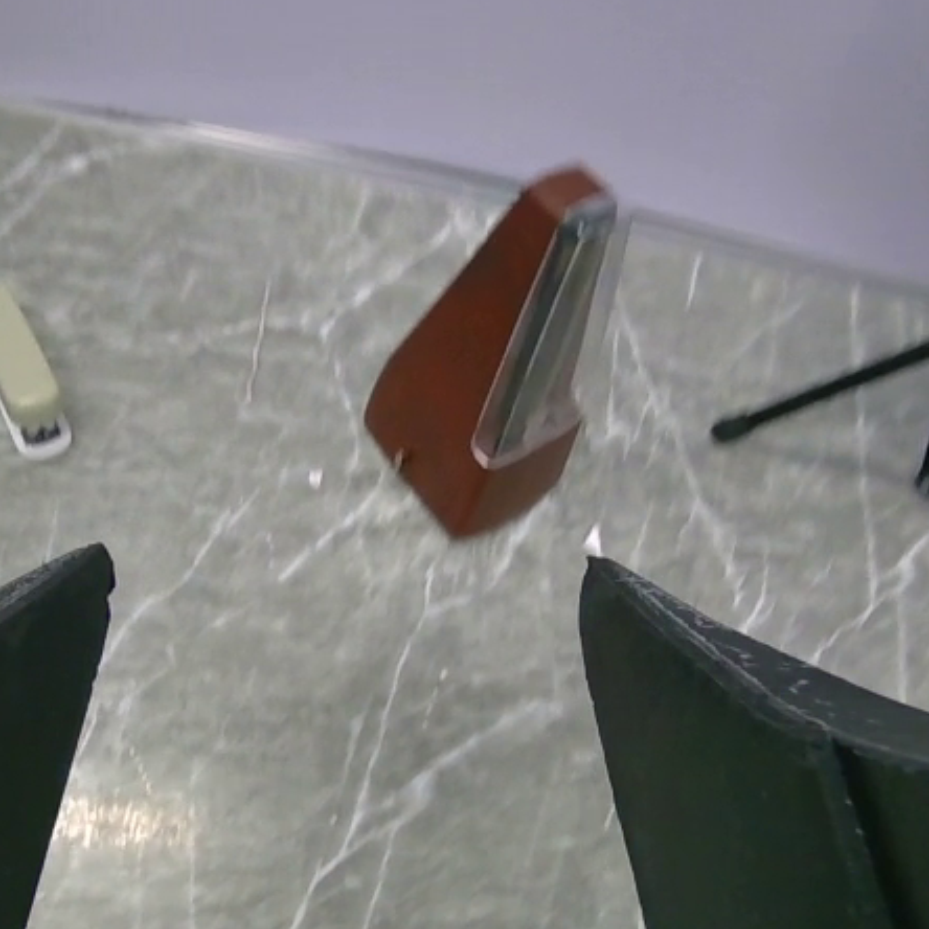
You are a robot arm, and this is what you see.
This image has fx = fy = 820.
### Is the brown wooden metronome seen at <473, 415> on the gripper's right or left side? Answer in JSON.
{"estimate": "right"}

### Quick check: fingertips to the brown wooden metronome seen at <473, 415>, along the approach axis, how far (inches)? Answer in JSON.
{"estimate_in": 8.5}

